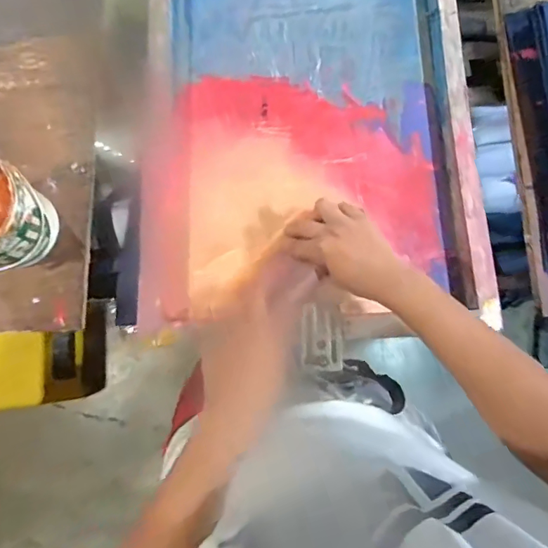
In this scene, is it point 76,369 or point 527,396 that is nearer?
point 527,396

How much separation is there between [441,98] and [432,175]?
113mm

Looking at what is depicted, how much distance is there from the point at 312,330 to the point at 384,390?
107mm

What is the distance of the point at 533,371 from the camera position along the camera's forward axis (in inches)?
15.25

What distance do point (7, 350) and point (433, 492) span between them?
1.188 meters

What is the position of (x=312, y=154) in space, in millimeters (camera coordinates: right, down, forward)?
(57, -174, 606)

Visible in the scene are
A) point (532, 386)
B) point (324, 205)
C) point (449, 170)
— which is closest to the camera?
point (532, 386)

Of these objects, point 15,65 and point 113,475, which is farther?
point 113,475

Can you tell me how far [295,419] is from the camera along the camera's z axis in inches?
17.11

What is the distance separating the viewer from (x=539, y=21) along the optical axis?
0.624 m

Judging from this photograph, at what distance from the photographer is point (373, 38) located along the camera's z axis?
628mm

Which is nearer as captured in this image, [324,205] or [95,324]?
[324,205]

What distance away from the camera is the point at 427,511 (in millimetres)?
311

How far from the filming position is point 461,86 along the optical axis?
58.2 cm

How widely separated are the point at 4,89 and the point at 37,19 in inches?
4.88

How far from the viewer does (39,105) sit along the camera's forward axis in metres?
0.628

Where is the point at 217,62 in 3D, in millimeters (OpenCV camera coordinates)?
(-84, -320, 623)

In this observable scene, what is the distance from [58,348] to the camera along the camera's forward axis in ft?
4.525

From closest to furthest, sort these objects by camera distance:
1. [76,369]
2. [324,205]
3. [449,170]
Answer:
[324,205], [449,170], [76,369]

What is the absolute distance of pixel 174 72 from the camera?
612mm

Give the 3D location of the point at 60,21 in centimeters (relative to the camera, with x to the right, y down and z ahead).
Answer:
(-33.2, -39.5, 64.4)

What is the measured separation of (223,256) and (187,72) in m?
0.285

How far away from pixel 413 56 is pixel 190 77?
33.9 centimetres
